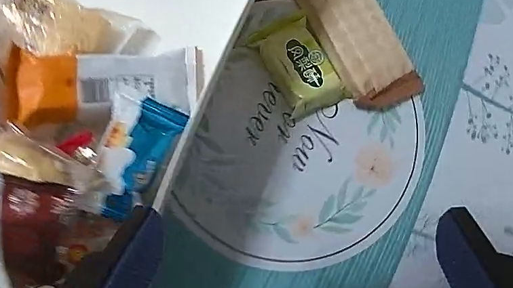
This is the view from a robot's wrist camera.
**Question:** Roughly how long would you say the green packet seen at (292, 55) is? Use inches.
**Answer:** Approximately 2.8 inches.

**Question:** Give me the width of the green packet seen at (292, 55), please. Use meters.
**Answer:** I'd estimate 0.041 meters.

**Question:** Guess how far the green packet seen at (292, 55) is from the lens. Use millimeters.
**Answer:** Depth: 290 millimeters.

